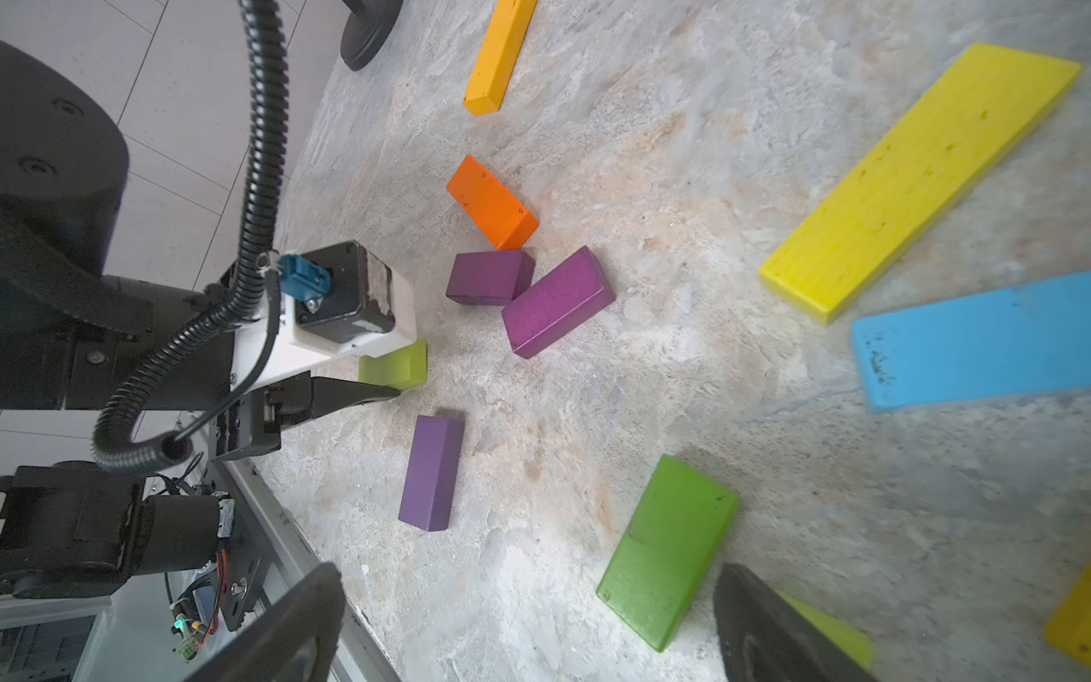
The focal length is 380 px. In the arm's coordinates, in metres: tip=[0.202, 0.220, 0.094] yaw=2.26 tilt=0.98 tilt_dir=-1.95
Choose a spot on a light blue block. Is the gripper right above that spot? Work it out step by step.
Light blue block: at (975, 344)
Spot straight below the gripper: (639, 556)
Gap right in the picture: about 0.107 m
Gap up in the picture: about 0.059 m
Picture right, in the arm's axes = (cos(yaw), sin(yaw)) = (cos(2.26), sin(2.26)) = (-0.636, 0.772)
Picture up, in the arm's axes = (-sin(yaw), cos(yaw)) = (-0.772, -0.636)
Move = gap right * picture right + gap up * picture up = 0.107 * (-0.636, 0.772) + 0.059 * (-0.772, -0.636) = (-0.114, 0.045) m
Goal = tip + move = (0.202, 0.220) + (-0.114, 0.045) = (0.088, 0.265) m
Length of the move = sqrt((-0.114)^2 + 0.045^2) = 0.123 m
Lined up (within 0.02 m)? 0.123 >= 0.02, so no
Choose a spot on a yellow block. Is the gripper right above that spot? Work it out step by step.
Yellow block: at (933, 152)
Spot straight below the gripper: (639, 556)
Gap right in the picture: about 0.113 m
Gap up in the picture: about 0.120 m
Picture right, in the arm's axes = (cos(yaw), sin(yaw)) = (cos(2.26), sin(2.26)) = (-0.636, 0.772)
Picture up, in the arm's axes = (-sin(yaw), cos(yaw)) = (-0.772, -0.636)
Move = gap right * picture right + gap up * picture up = 0.113 * (-0.636, 0.772) + 0.120 * (-0.772, -0.636) = (-0.165, 0.011) m
Goal = tip + move = (0.202, 0.220) + (-0.165, 0.011) = (0.037, 0.231) m
Length of the move = sqrt((-0.165)^2 + 0.011^2) = 0.165 m
Lined up (within 0.02 m)? 0.165 >= 0.02, so no
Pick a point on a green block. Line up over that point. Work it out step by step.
Green block: at (683, 515)
Spot straight below the gripper: (639, 556)
Gap right in the picture: about 0.018 m
Gap up in the picture: about 0.015 m
Picture right, in the arm's axes = (cos(yaw), sin(yaw)) = (cos(2.26), sin(2.26)) = (-0.636, 0.772)
Picture up, in the arm's axes = (-sin(yaw), cos(yaw)) = (-0.772, -0.636)
Move = gap right * picture right + gap up * picture up = 0.018 * (-0.636, 0.772) + 0.015 * (-0.772, -0.636) = (-0.023, 0.004) m
Goal = tip + move = (0.202, 0.220) + (-0.023, 0.004) = (0.179, 0.224) m
Length of the move = sqrt((-0.023)^2 + 0.004^2) = 0.023 m
Already lined up (within 0.02 m)? 0.023 >= 0.02, so no
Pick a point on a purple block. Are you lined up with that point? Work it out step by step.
Purple block: at (570, 294)
Spot straight below the gripper: (639, 556)
Gap right in the picture: about -0.025 m
Gap up in the picture: about 0.114 m
Picture right, in the arm's axes = (cos(yaw), sin(yaw)) = (cos(2.26), sin(2.26)) = (-0.636, 0.772)
Picture up, in the arm's axes = (-sin(yaw), cos(yaw)) = (-0.772, -0.636)
Move = gap right * picture right + gap up * picture up = -0.025 * (-0.636, 0.772) + 0.114 * (-0.772, -0.636) = (-0.072, -0.092) m
Goal = tip + move = (0.202, 0.220) + (-0.072, -0.092) = (0.130, 0.128) m
Length of the move = sqrt((-0.072)^2 + (-0.092)^2) = 0.117 m
Lined up (within 0.02 m)? 0.117 >= 0.02, so no
